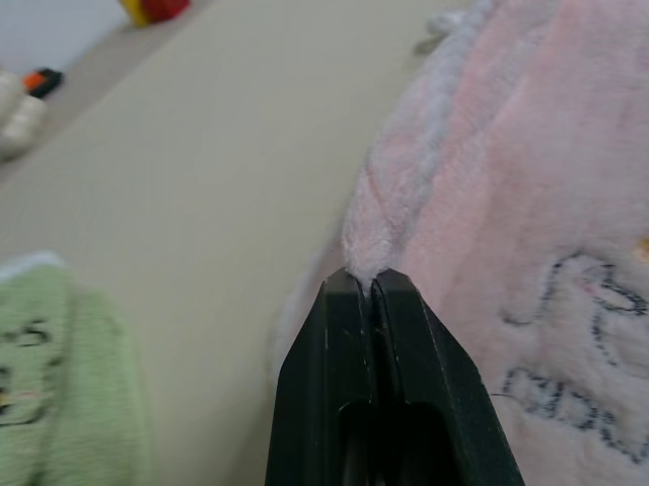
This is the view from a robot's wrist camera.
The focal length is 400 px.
the dark printed logo located at (568, 343) further from lens than the spot at (386, 361)
Write 1 for yes and 0 for no.
1
In the actual world, the dark printed logo located at (568, 343) is how far from the spot at (513, 347)? Measure in centimeters. Reply in plain English.
I get 1.2 centimeters.
How much distance separates the camera from the spot at (482, 336)? Measure in centimeters. Reply in plain English.
I'd estimate 10.3 centimeters.
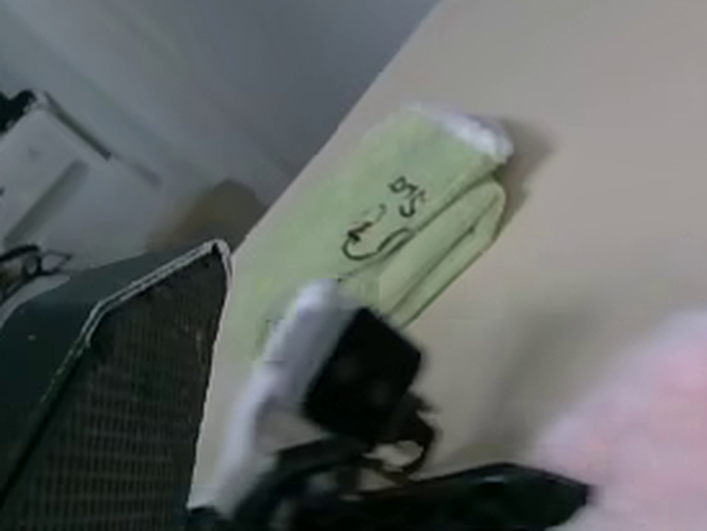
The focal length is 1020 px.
the green towel located at (380, 215) further from lens than the spot at (122, 313)
Write 1 for yes and 0 for no.
1
In the actual world, the green towel located at (380, 215) is how far from the spot at (367, 207)? Measure in centimeters. Reply in plain English.
I get 1.8 centimeters.
How much distance separates the camera from the spot at (367, 207)? Measure in centimeters. Reply in plain English.
I'd estimate 51.8 centimeters.
